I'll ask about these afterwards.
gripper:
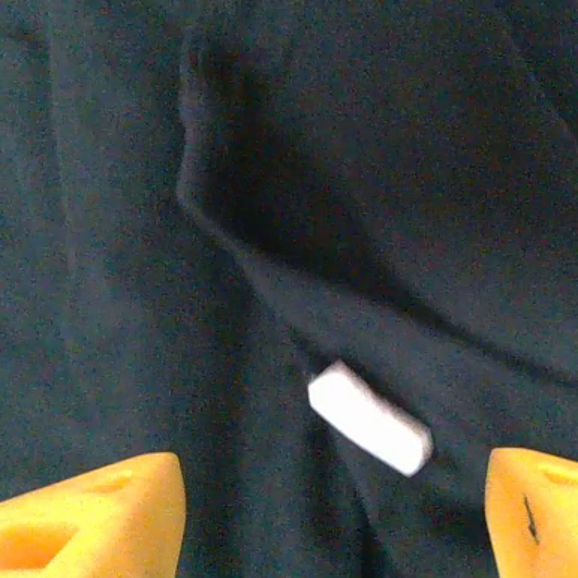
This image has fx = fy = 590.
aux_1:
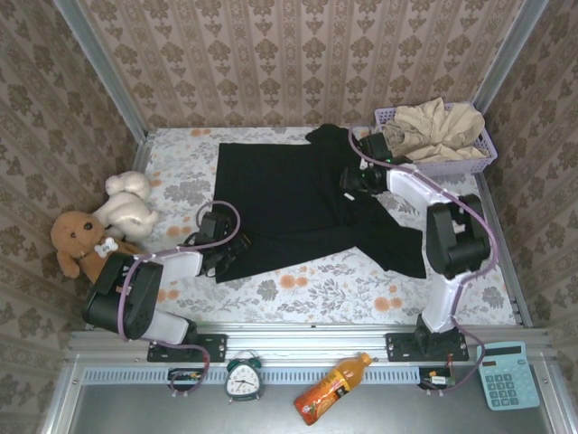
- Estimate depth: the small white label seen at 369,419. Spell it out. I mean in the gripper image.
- Sixteen centimetres.
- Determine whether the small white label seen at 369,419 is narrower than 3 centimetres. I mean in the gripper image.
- Yep.
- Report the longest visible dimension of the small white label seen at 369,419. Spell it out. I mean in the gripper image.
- Four centimetres.
